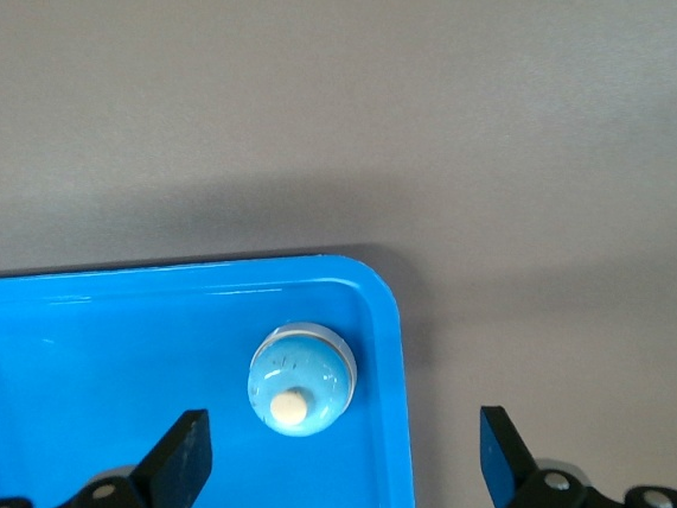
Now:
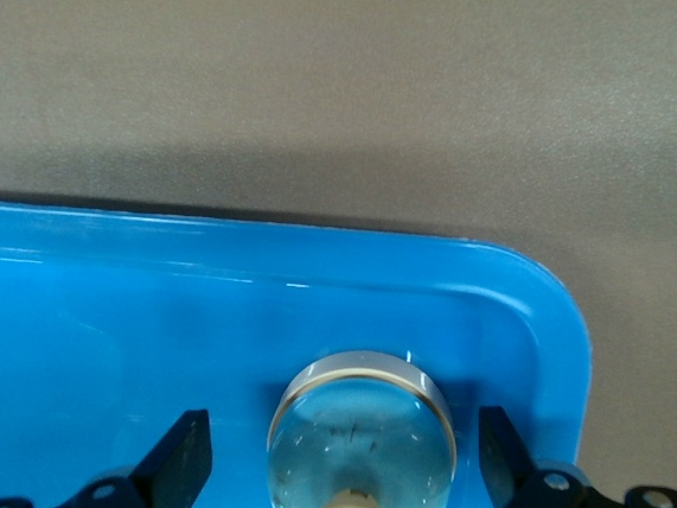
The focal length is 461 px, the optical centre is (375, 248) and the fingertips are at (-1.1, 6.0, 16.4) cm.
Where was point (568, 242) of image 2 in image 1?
[395, 245]
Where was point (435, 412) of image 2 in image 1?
[331, 345]
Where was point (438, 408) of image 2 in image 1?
[333, 343]
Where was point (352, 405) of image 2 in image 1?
[284, 349]
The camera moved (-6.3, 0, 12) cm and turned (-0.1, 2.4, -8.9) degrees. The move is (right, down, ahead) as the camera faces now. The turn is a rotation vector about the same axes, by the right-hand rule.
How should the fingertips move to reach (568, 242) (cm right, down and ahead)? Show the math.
Match in image 1: (395, 245)
Lens distortion: small
Without the rotation = (395, 245) rotated by (0.1, -2.4, 8.9) degrees = (376, 246)
Shift in x = 376 - 568 = -192 px
Pixels from centre = 376 - 375 = 1 px
Depth = (focal length * move right - pixels from centre * move ahead) / shift = (461 * (-6.3) - 1 * 12) / (-192) = (-2904.3 - 12) / (-192) = -2916.3 / (-192) = 15.2 cm
Right of the camera = (x - centre x) * depth / focal length = (568 - 375) * 15.2 / 461 = 6.4 cm
Down from the camera = (y - centre y) * depth / focal length = (242 - 248) * 15.2 / 461 = -0.2 cm
Offset = (right, down, depth) - fingertips = (6.4, -0.2, 15.2) - (-1.1, 6.0, 16.4) = (7.5, -6.2, -1.2) cm
Between the fingers? no
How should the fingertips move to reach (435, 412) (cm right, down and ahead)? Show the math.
Match in image 1: (331, 345)
Lens distortion: small
Without the rotation = (331, 345) rotated by (0.1, -2.4, 8.9) degrees = (297, 335)
Shift in x = 297 - 435 = -138 px
Pixels from centre = 297 - 375 = -78 px
Depth = (focal length * move right - pixels from centre * move ahead) / shift = (461 * (-6.3) - (-78) * 12) / (-138) = (-2904.3 - (-936)) / (-138) = -1968.3 / (-138) = 14.3 cm
Right of the camera = (x - centre x) * depth / focal length = (435 - 375) * 14.3 / 461 = 1.9 cm
Down from the camera = (y - centre y) * depth / focal length = (412 - 248) * 14.3 / 461 = 5.1 cm
Offset = (right, down, depth) - fingertips = (1.9, 5.1, 14.3) - (-1.1, 6.0, 16.4) = (3.0, -0.9, -2.1) cm
Between the fingers? maybe
